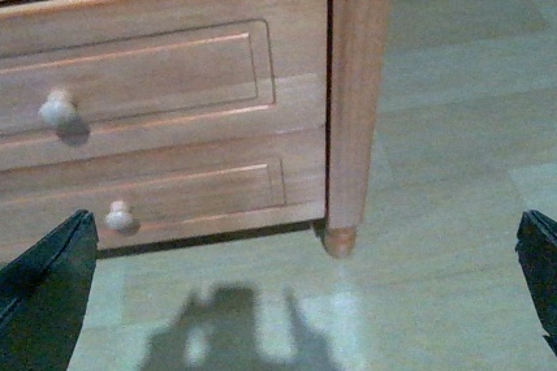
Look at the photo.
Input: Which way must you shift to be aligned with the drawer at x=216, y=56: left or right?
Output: Left
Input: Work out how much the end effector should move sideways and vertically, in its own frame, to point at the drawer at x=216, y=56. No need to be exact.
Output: Left by 2 in, down by 3 in
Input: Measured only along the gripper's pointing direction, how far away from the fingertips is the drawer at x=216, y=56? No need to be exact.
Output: Approx. 9 in
